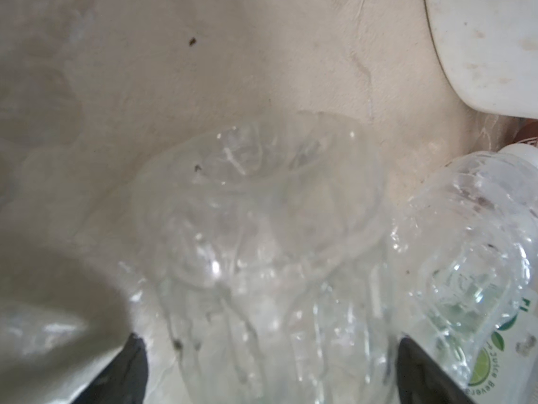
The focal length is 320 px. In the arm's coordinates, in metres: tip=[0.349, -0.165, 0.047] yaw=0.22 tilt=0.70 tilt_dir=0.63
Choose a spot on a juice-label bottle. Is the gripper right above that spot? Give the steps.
Juice-label bottle: pixel (498, 353)
Where the gripper would land: (215, 302)
Error right in the picture: about 0.138 m
Error up in the picture: about -0.056 m
Picture right, in the arm's axes = (cos(yaw), sin(yaw)) = (cos(0.22), sin(0.22)) = (0.976, 0.218)
Picture up, in the arm's axes = (-sin(yaw), cos(yaw)) = (-0.218, 0.976)
Move = error right * picture right + error up * picture up = 0.138 * (0.976, 0.218) + (-0.056) * (-0.218, 0.976) = (0.147, -0.025) m
Target = tip + move = (0.349, -0.165) + (0.147, -0.025) = (0.496, -0.190) m
Length of the move = sqrt(0.147^2 + (-0.025)^2) = 0.149 m
Lined up (within 0.02 m)? 0.149 >= 0.02, so no
